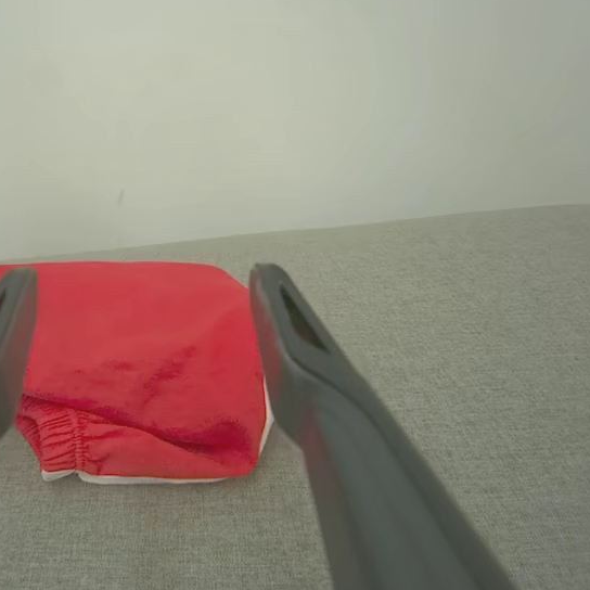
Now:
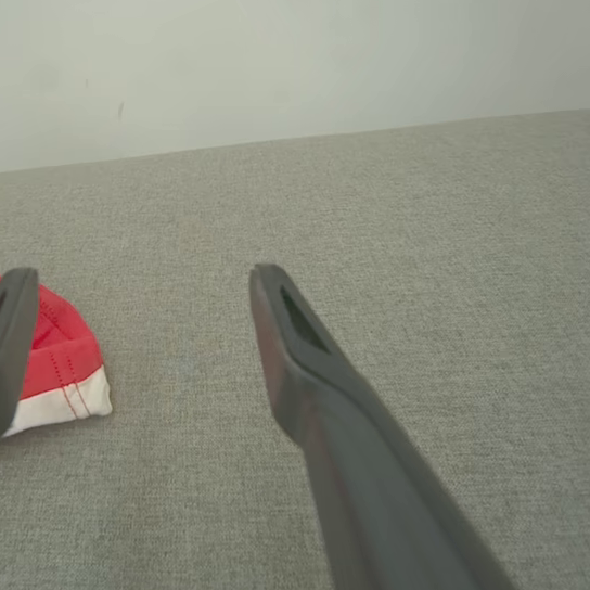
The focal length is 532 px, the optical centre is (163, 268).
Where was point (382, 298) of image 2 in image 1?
hidden
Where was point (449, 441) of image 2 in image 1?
hidden
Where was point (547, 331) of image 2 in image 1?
[533, 451]
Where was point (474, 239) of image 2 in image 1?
[461, 349]
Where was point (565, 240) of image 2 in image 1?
[549, 351]
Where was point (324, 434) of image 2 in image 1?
on the gripper
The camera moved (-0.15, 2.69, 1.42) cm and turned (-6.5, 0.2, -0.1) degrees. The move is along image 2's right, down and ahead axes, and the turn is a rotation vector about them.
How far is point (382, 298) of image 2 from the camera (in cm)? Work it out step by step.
In image 1: hidden, so can't triangulate
Depth by eye ~ 24.9 cm
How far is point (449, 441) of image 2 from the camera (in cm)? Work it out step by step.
In image 1: hidden, so can't triangulate
Depth by eye ~ 18.8 cm
